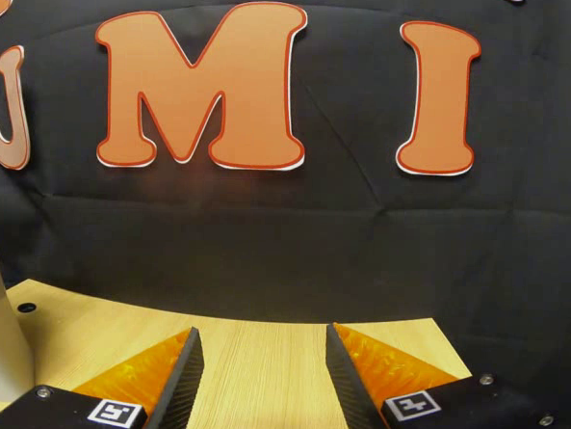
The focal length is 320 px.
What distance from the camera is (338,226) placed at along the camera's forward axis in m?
0.47

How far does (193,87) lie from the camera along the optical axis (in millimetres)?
389

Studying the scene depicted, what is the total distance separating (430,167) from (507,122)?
0.19 meters

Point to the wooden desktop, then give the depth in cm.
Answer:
(260, 417), 32.6 cm

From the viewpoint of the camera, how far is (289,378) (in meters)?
0.41

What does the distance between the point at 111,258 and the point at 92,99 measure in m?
0.34

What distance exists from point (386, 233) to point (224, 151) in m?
0.29

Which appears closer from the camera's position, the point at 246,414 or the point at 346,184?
the point at 246,414

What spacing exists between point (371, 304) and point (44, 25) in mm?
905

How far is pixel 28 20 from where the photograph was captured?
13.76 inches

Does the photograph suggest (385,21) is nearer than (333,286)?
Yes

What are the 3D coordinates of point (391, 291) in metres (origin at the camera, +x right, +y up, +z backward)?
(0.195, -0.160, -0.525)

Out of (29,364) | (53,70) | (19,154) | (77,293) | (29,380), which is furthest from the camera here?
(77,293)

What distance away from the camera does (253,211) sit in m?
0.46

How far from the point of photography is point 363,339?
0.438 ft

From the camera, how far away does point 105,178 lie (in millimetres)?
450

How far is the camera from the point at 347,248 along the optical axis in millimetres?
488

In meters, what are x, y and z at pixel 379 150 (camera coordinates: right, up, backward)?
(0.139, 0.102, -0.425)
